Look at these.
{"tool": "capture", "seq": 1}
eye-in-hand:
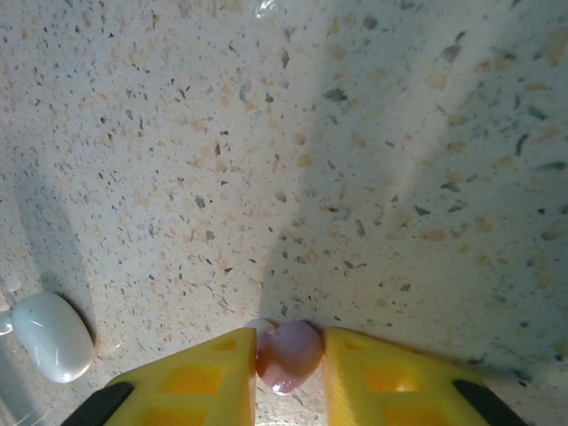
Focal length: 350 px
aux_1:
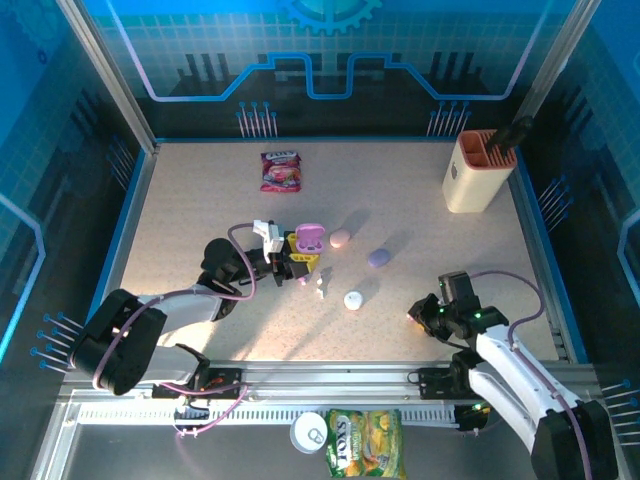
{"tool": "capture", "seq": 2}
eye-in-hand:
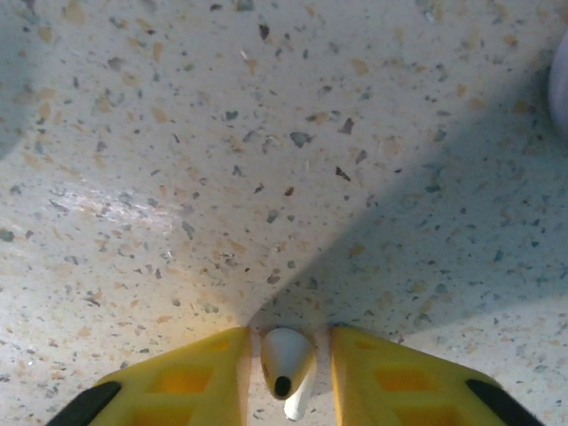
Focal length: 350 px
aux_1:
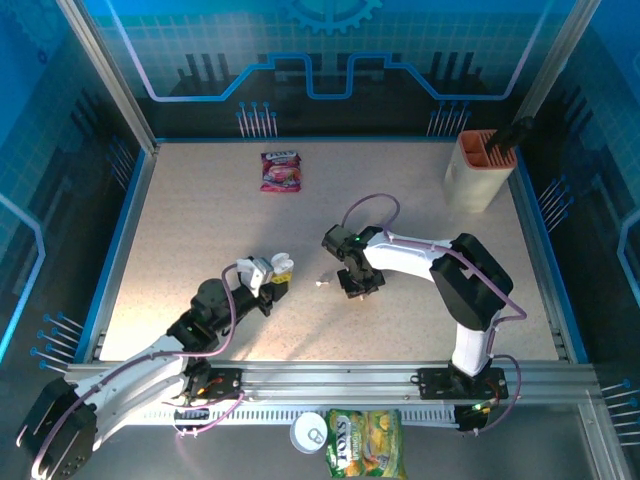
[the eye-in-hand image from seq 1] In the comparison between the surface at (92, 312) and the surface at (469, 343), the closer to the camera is the surface at (469, 343).
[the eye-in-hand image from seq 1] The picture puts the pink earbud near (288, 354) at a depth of 8.4 centimetres.
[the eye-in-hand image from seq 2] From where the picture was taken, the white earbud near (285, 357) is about 8.4 centimetres away.
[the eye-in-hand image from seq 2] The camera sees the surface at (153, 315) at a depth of 8.9 centimetres.
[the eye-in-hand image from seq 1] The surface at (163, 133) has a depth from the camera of 9.6 centimetres.
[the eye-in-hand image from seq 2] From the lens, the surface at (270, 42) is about 6.5 centimetres away.
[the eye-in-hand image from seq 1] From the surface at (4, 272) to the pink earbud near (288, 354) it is 22.6 centimetres.
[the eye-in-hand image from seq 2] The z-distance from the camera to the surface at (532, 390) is 10.4 centimetres.
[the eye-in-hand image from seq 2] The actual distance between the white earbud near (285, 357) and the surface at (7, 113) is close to 7.9 centimetres.
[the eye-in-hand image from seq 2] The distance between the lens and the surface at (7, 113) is 6.9 centimetres.
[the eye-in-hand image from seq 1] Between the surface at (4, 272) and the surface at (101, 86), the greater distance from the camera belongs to the surface at (4, 272).
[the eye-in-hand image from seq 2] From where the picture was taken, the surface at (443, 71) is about 6.8 centimetres away.
